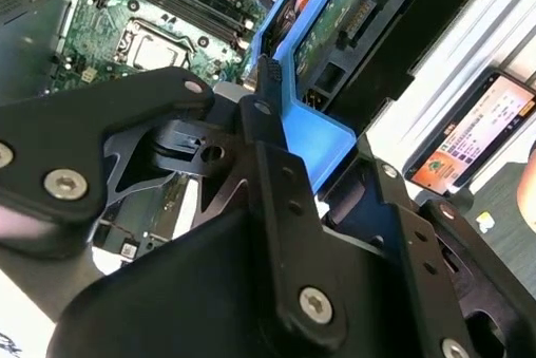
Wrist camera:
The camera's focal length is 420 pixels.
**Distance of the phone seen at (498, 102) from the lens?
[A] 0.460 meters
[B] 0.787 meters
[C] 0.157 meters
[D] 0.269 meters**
A

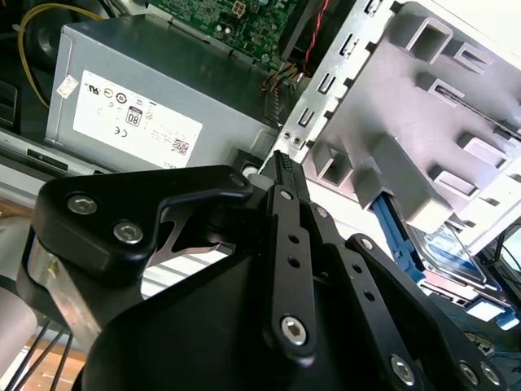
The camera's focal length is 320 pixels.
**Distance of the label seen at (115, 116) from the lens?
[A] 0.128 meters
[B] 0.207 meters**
B

